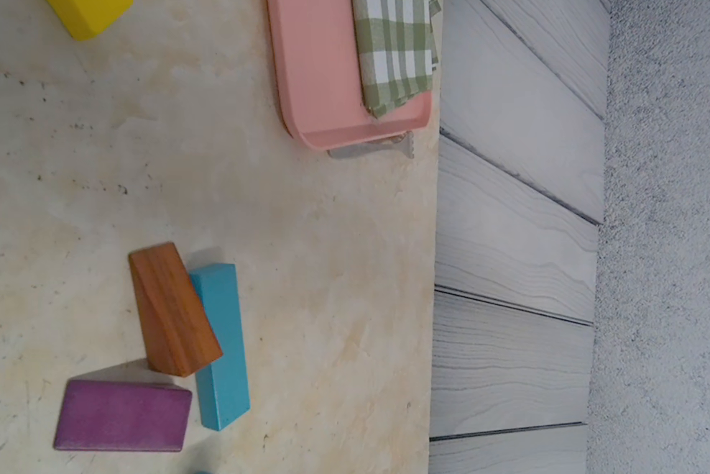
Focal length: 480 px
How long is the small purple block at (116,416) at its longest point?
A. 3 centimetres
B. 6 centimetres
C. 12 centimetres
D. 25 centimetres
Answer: B.
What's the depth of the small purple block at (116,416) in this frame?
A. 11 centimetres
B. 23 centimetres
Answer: B.
